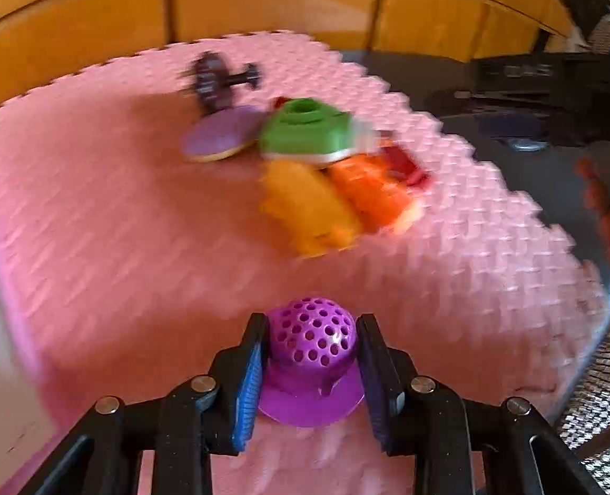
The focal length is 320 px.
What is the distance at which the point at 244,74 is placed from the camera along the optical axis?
0.23m

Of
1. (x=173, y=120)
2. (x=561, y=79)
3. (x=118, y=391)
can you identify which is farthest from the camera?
(x=173, y=120)

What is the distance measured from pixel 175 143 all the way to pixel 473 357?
0.26 meters

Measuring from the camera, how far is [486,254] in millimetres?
200

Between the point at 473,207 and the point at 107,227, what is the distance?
265 mm

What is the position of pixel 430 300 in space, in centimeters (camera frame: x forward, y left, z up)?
(17.4, -7.2, -3.1)

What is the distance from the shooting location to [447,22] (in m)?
0.58

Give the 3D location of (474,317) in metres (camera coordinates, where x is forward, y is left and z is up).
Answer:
(0.169, -0.099, -0.042)

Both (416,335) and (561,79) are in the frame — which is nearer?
(561,79)

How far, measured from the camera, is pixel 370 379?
0.297ft

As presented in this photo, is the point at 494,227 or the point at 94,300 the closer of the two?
the point at 94,300

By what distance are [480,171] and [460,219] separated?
82 millimetres

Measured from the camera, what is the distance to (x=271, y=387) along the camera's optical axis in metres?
0.12

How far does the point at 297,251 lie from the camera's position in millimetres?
186

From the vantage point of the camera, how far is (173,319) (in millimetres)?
152

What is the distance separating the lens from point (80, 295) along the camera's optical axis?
0.491ft

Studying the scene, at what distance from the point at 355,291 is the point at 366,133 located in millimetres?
108
